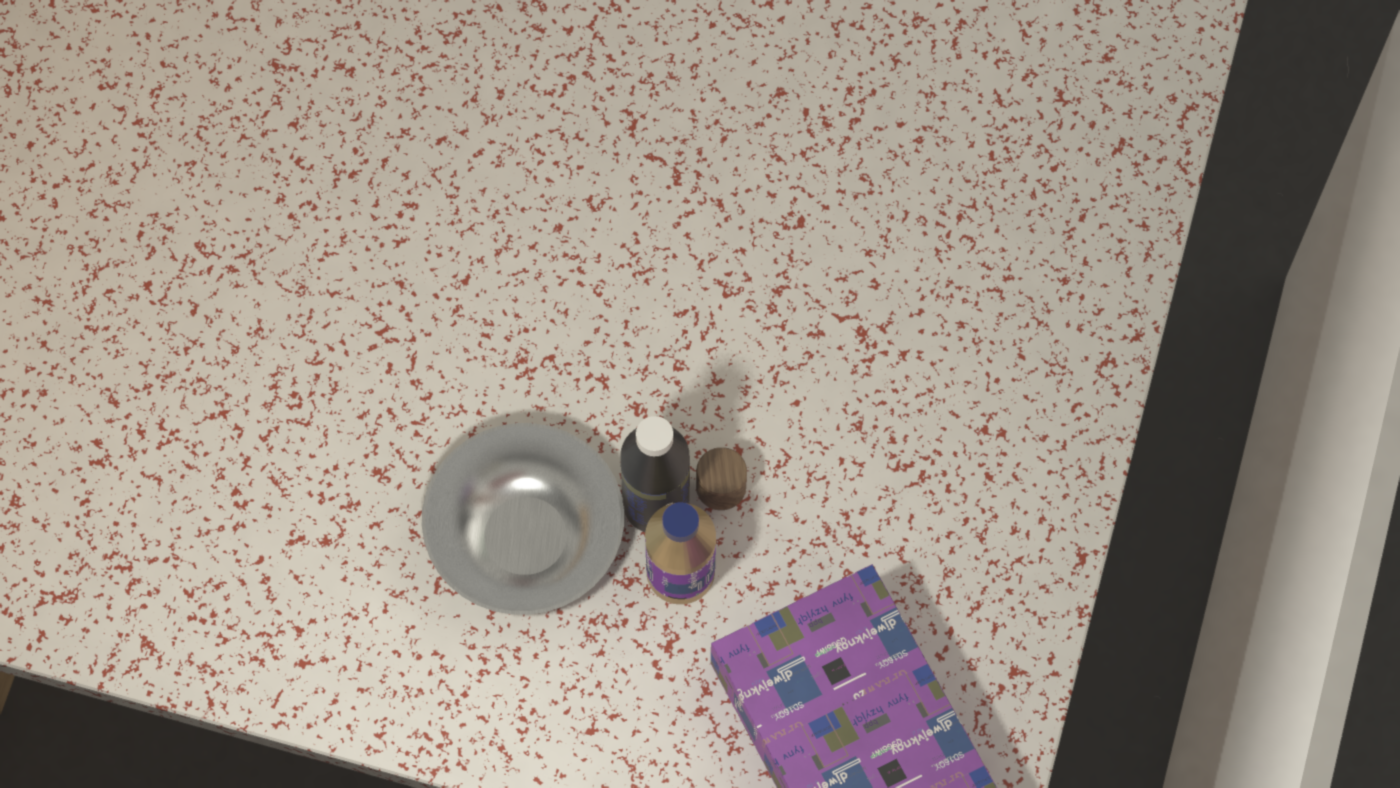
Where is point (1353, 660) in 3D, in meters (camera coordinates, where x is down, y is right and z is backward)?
(0.186, 0.457, -2.402)

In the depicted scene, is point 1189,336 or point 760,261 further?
point 1189,336

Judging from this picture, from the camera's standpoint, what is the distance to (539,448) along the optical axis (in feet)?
9.642

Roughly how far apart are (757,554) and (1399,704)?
3.676 ft

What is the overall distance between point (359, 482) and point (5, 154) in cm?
45.0

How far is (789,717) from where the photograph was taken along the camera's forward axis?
282.2 cm

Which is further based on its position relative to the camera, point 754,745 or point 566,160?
point 566,160

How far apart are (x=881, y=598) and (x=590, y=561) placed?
25.2 centimetres

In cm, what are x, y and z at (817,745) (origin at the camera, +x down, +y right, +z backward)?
(28.8, 9.6, -281.4)

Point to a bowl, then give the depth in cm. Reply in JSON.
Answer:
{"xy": [522, 518], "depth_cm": 294.2}

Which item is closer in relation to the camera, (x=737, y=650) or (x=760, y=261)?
(x=737, y=650)

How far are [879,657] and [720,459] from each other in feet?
0.734

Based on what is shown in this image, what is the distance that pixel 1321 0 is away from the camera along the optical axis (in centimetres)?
407.8

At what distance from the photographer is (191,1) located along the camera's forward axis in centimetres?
312.1

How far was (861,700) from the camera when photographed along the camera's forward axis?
2827 millimetres

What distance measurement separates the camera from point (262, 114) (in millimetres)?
3081

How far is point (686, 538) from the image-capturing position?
2.802m

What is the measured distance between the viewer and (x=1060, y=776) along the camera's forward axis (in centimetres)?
374.0
